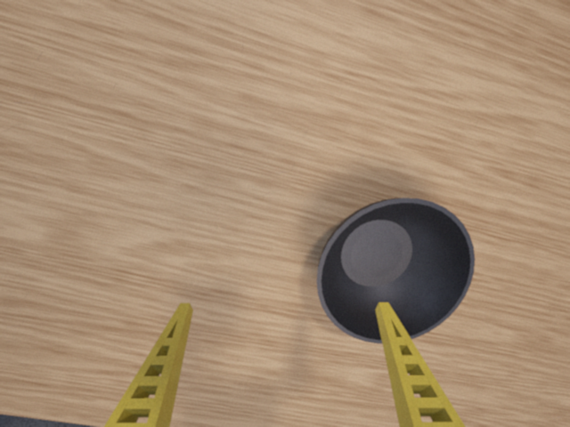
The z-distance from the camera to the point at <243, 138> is 20.2cm.
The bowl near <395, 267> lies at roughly 23.5cm from the camera.
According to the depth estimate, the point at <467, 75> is 20.1cm from the camera.
